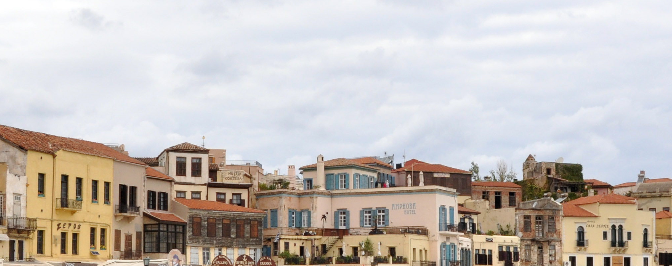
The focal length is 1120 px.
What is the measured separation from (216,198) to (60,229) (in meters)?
16.8

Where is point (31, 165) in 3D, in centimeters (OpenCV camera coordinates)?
(-1583, 172, 5847)

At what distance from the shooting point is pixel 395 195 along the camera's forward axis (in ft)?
256

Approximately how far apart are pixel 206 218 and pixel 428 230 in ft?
54.4

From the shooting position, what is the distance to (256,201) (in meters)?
78.5

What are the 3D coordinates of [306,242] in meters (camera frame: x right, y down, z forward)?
(-2.04, 7.52, 76.49)

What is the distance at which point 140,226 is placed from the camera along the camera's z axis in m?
65.4

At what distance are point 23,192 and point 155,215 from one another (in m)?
9.53

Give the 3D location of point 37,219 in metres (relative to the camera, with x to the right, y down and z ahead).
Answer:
(-15.47, 4.47, 58.18)

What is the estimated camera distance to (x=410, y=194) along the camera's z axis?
255 feet

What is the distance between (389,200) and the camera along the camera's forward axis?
78185mm

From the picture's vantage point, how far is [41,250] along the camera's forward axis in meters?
58.5

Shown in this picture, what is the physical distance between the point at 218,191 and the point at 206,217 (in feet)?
23.0

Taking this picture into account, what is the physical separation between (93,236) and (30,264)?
6.44 m

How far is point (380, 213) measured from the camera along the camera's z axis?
78.0 meters

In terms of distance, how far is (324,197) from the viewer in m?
78.7

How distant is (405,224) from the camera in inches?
3048

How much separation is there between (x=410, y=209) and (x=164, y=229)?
19.5m
